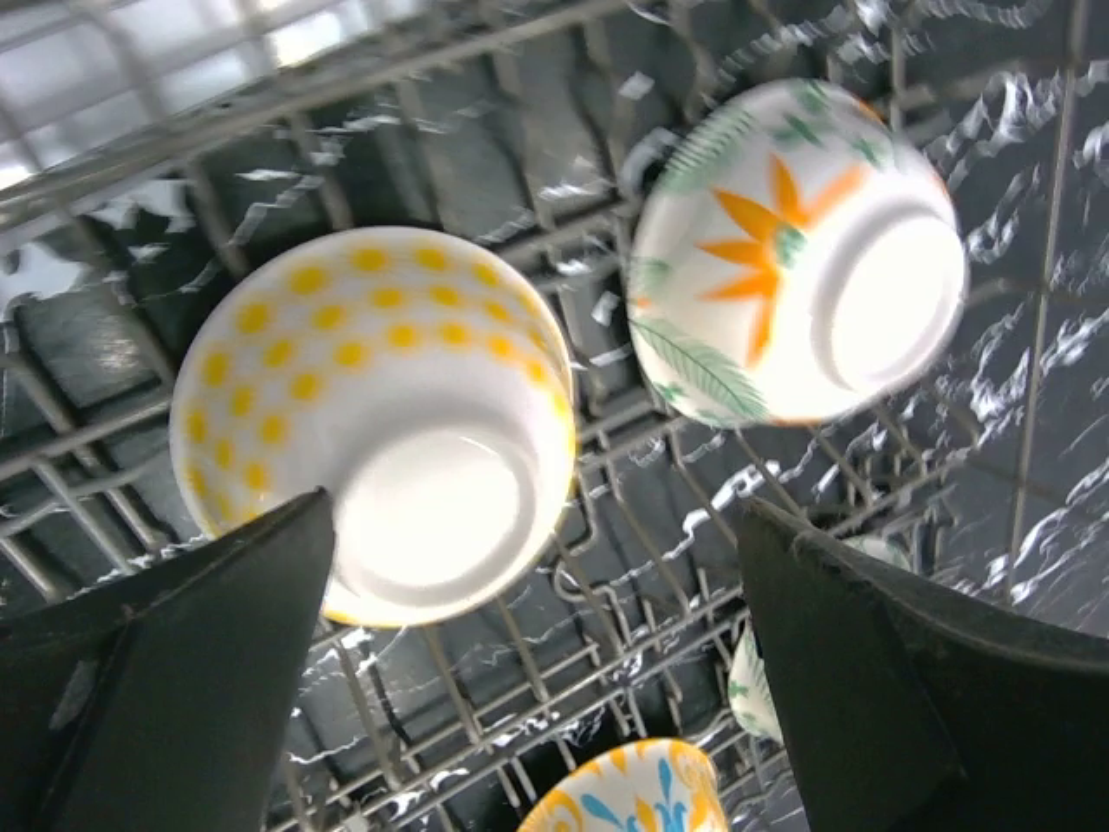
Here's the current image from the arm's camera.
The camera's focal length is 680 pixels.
* **the orange-leafed bowl at 797,260 distance from viewpoint:** 19 centimetres.
* **Distance (the orange-leafed bowl at 797,260, the yellow-dotted bowl at 373,425):** 13 centimetres.
* **true width of the orange-leafed bowl at 797,260:** 10 centimetres.
